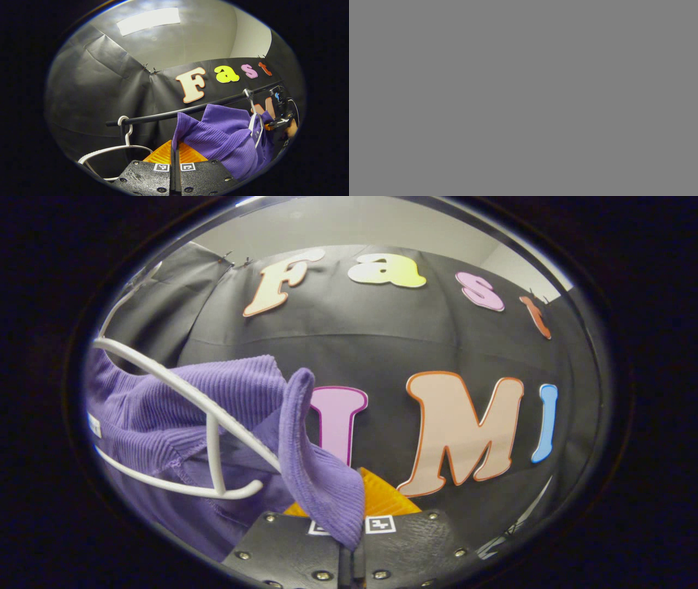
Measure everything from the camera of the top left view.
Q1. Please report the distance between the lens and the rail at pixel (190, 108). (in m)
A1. 0.17 m

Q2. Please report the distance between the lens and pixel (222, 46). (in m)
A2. 1.34 m

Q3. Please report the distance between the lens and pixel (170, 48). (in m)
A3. 1.41 m

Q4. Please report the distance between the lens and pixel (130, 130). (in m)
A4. 0.18 m

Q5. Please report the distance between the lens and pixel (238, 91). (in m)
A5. 0.53 m

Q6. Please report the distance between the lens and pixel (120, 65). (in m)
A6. 0.44 m

